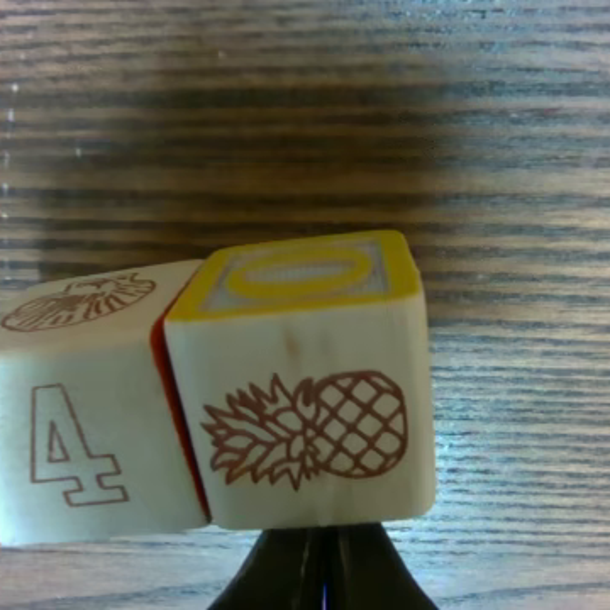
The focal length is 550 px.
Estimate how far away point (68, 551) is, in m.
0.114
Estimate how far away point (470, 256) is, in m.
0.088
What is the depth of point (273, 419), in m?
0.064
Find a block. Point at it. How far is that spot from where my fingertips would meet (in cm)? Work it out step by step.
Where the fingertips would meet: pixel (320, 505), depth ≈ 9.5 cm
Block: pixel (295, 321), depth ≈ 6.0 cm
Forward = object depth − fingertip depth = 6.0 − 9.5 = -3.5 cm
Right of the fingertips ≈ -0.3 cm
Down from the fingertips ≈ -3.3 cm
Straight-line distance = √(forward² + right² + down²) = √((-3.5)² + (-0.3)² + (-3.3)²) = 4.8 cm
